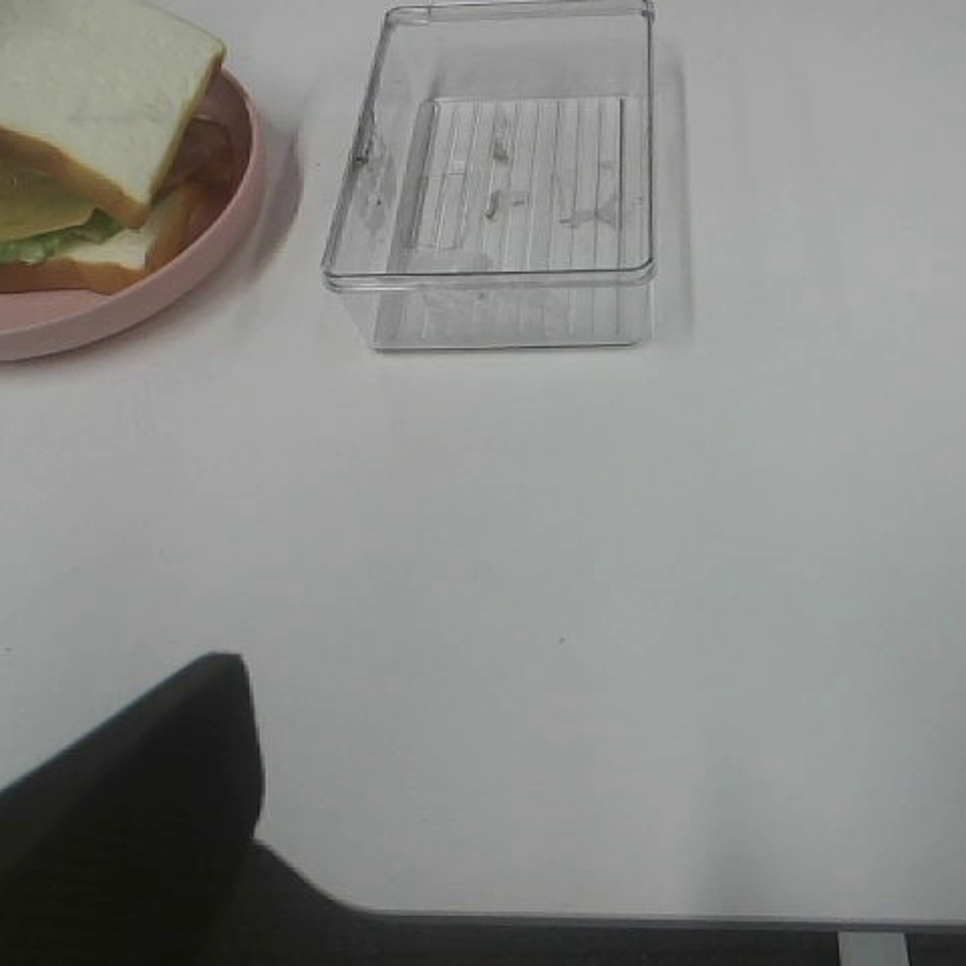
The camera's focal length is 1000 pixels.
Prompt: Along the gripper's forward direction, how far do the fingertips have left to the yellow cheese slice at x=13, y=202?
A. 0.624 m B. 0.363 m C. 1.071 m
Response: B.

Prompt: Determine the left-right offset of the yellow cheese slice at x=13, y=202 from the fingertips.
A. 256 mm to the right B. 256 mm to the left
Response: B.

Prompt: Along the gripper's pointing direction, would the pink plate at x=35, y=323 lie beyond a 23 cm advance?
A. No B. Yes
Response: B.

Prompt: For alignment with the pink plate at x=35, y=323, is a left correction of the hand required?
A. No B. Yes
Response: B.

